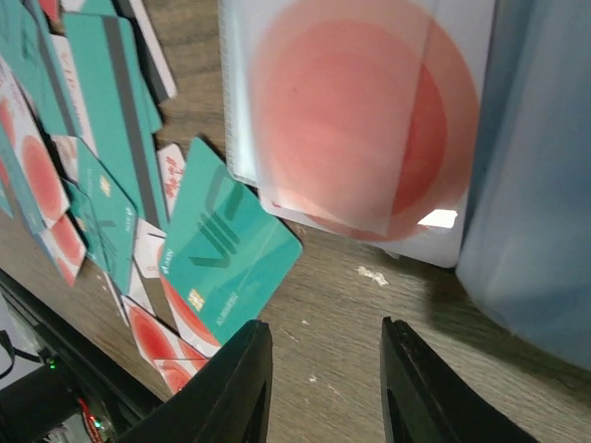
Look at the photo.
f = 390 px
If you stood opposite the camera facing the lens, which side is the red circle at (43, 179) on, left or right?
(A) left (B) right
B
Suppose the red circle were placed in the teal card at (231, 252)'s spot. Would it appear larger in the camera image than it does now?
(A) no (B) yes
B
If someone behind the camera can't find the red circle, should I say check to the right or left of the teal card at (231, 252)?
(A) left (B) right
A
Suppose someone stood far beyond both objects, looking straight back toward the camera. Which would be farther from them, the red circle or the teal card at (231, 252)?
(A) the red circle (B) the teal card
B
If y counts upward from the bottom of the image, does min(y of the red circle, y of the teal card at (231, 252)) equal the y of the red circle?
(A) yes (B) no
B
